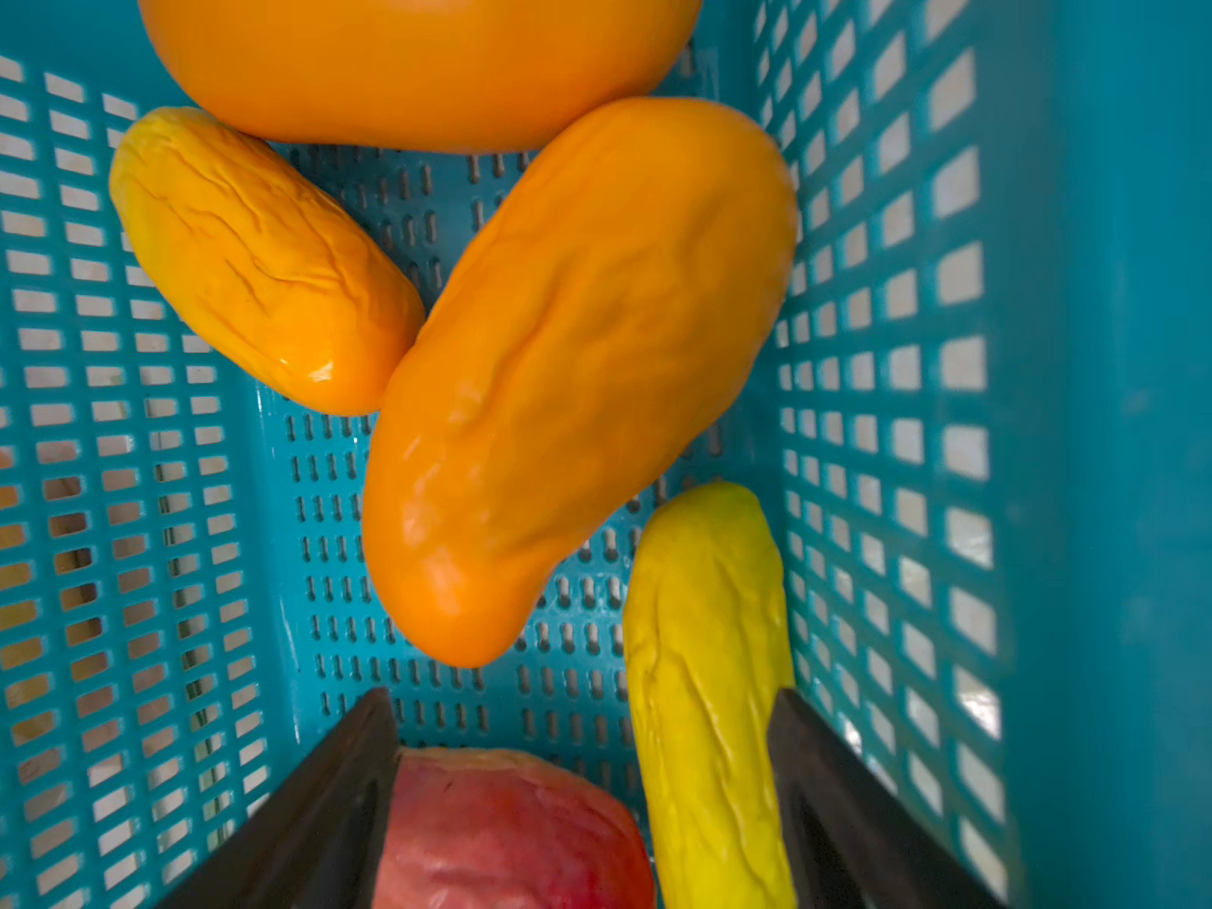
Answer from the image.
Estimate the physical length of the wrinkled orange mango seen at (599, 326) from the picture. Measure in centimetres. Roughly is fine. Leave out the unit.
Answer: 13
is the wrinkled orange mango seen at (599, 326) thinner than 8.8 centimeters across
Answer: yep
